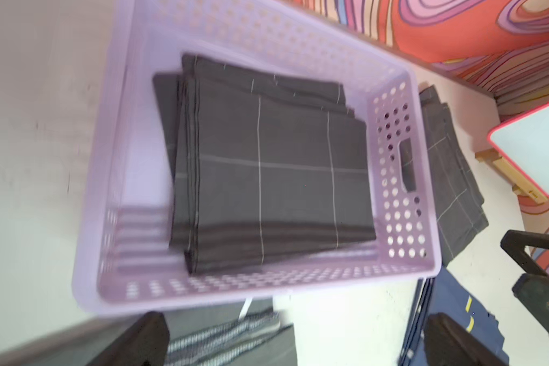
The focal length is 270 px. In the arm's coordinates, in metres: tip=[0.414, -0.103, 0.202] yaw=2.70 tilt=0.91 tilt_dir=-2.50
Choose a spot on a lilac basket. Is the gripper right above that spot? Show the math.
Lilac basket: at (184, 8)
Spot straight below the gripper: (211, 298)
Gap right in the image ~ -0.038 m
Gap up in the image ~ 0.243 m
Image right, in the arm's axes = (cos(yaw), sin(yaw)) = (cos(2.70), sin(2.70)) = (-0.904, 0.427)
Image up, in the arm's axes = (-sin(yaw), cos(yaw)) = (-0.427, -0.904)
Move = gap right * image right + gap up * image up = -0.038 * (-0.904, 0.427) + 0.243 * (-0.427, -0.904) = (-0.069, -0.236) m
New position = tip + move = (0.414, -0.103) + (-0.069, -0.236) = (0.345, -0.339) m
Length of the move = sqrt((-0.069)**2 + (-0.236)**2) = 0.246 m
Lined up (within 0.02 m)? 0.246 >= 0.02, so no
